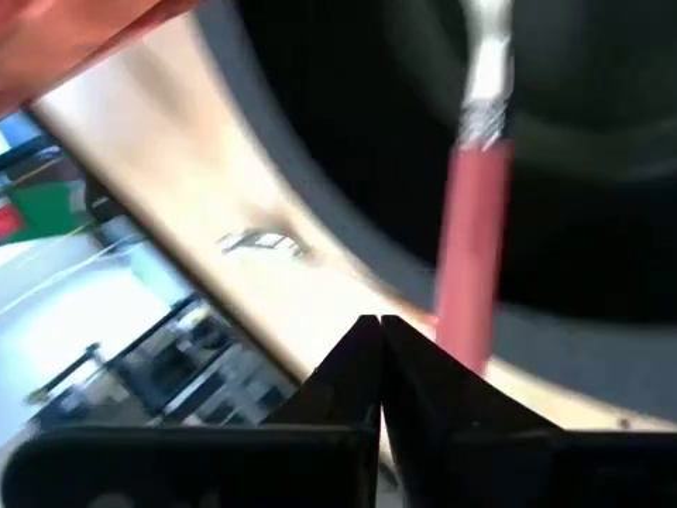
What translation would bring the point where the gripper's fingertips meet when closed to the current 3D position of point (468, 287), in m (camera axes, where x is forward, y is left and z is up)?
(0.032, -0.030, 0.010)

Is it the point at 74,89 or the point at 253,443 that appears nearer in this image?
the point at 253,443

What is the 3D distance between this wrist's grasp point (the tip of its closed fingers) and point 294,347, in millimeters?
391

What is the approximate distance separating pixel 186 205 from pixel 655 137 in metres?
0.388

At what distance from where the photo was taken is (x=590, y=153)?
15.2 centimetres

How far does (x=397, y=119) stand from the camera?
198mm

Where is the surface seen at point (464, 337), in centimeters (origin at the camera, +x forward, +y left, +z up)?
(14.4, -4.0, -2.7)

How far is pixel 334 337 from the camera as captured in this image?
39.9 cm

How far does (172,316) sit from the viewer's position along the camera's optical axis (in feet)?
12.227

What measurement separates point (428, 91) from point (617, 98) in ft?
0.222

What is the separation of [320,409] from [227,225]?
35.7cm

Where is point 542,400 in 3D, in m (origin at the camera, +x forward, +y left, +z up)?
(0.258, -0.116, -0.083)

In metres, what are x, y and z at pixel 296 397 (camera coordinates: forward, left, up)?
(0.067, 0.006, -0.021)

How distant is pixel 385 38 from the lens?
0.585ft

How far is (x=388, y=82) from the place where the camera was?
19.0 centimetres

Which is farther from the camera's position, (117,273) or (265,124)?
(117,273)

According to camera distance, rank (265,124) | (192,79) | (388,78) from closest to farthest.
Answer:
(388,78) → (265,124) → (192,79)

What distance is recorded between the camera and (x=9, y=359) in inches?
151.96

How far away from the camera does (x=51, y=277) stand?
4.214 m

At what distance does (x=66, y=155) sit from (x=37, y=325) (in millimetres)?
4256

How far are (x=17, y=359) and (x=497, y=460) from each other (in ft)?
15.823

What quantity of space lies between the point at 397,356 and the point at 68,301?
4.874m

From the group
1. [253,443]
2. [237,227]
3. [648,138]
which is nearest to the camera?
[253,443]

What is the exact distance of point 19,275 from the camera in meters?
4.105

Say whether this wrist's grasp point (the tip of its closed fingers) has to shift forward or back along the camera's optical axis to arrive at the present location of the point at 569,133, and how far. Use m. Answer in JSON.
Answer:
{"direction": "forward", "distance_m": 0.043}

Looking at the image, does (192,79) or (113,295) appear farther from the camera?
(113,295)

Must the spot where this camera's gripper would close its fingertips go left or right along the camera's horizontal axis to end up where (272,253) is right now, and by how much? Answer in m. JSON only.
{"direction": "left", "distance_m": 0.059}
